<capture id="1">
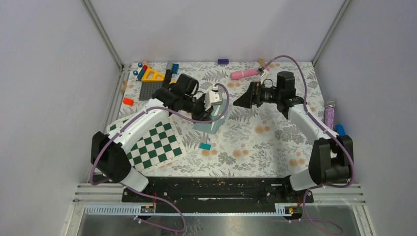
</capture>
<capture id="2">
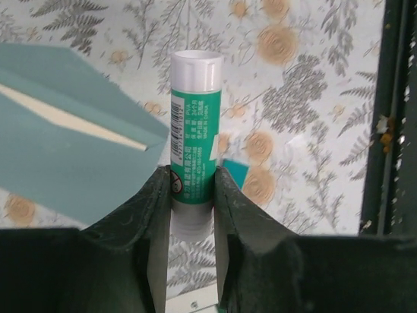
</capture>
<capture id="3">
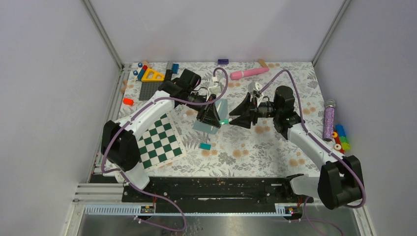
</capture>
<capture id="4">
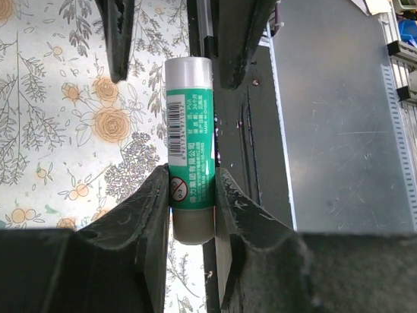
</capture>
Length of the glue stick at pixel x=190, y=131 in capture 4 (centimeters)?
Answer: around 7.4 centimeters
